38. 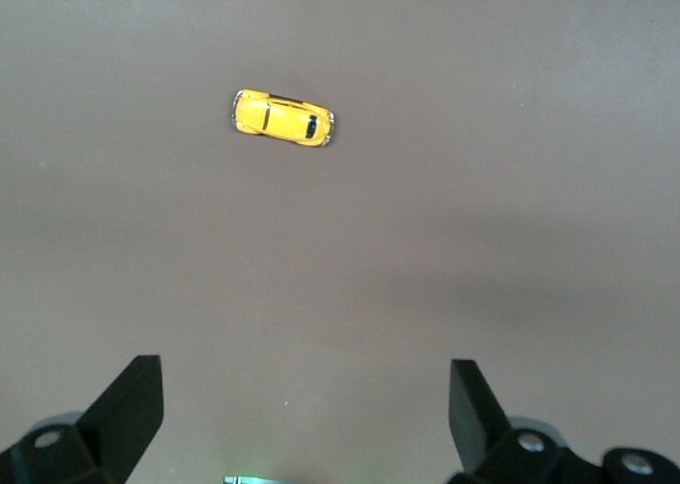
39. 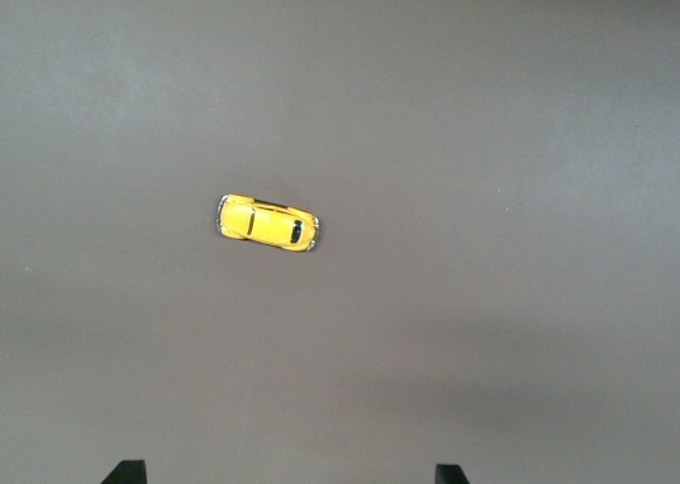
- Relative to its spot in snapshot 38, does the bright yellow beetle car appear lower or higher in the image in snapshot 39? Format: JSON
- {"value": "lower"}
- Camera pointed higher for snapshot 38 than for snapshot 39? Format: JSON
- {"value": "no"}
